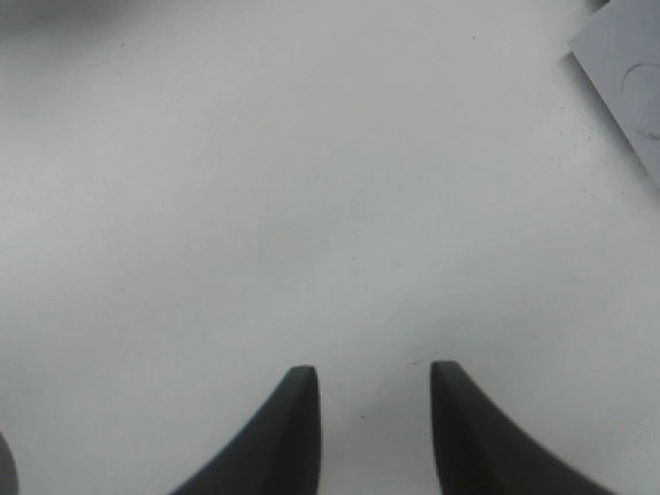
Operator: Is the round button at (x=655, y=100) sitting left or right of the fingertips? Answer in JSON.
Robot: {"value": "right"}
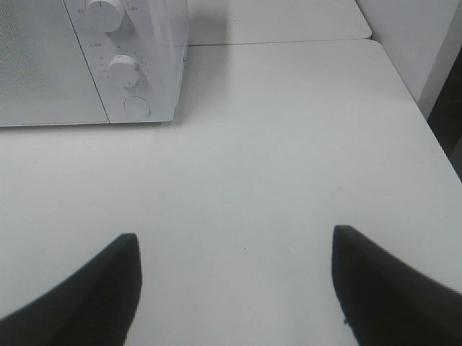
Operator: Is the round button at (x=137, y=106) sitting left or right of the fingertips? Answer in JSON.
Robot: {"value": "left"}
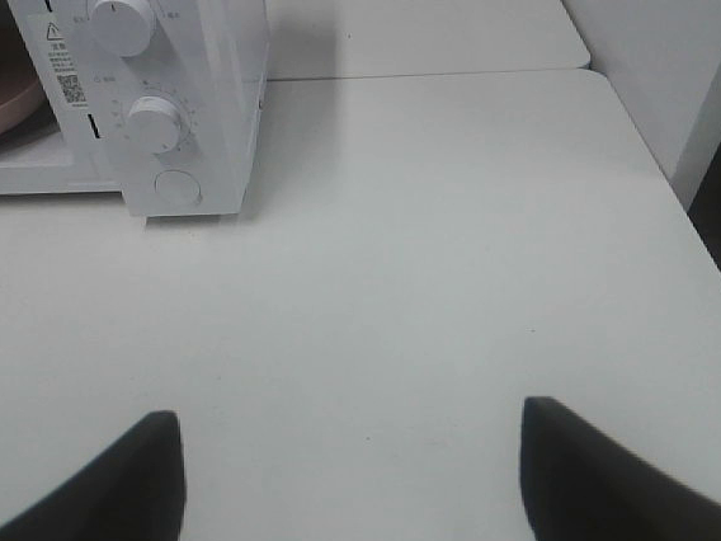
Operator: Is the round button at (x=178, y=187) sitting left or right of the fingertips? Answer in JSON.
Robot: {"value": "left"}
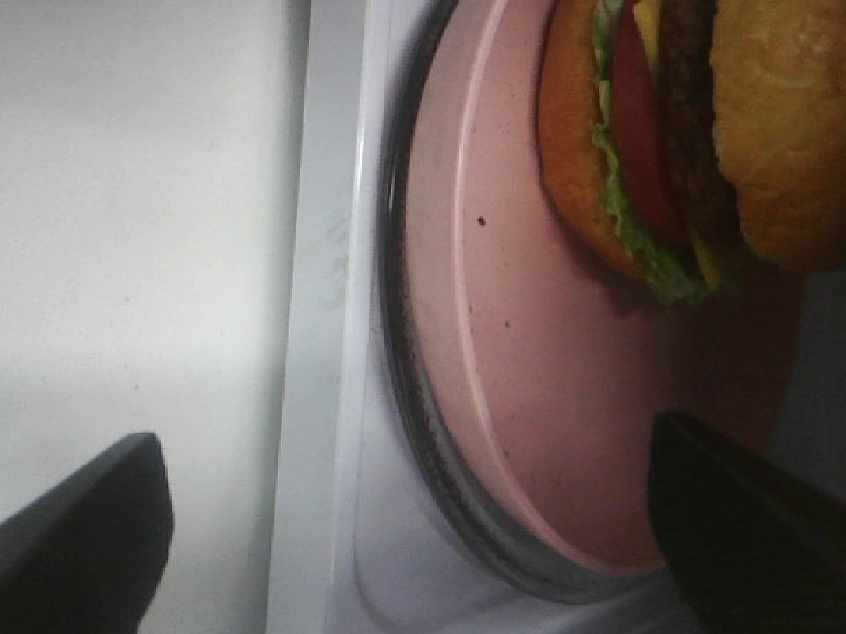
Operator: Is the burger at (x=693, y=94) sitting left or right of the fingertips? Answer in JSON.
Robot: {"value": "right"}
